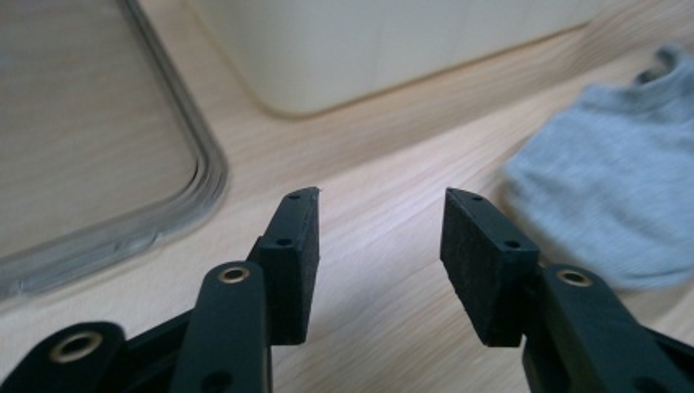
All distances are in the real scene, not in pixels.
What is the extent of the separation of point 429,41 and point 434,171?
0.239 feet

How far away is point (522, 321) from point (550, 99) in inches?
7.15

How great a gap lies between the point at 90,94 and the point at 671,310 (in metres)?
0.27

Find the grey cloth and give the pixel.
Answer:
(609, 185)

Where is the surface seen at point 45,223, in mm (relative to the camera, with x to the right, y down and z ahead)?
(-114, 10, 133)

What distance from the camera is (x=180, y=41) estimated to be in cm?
22.1

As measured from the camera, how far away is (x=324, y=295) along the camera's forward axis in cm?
12.5

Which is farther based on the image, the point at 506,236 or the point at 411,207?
the point at 411,207

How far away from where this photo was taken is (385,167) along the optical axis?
16.6cm

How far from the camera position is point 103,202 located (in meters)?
0.14

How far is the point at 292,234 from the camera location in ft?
0.25

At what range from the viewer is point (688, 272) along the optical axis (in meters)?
0.13

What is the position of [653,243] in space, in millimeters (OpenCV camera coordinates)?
(116, 18, 133)

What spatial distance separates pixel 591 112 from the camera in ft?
0.59

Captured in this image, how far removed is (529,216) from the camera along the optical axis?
142 mm

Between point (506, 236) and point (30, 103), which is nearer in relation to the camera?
point (506, 236)

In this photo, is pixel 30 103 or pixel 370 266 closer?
pixel 370 266

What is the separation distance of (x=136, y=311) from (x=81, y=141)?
0.304ft
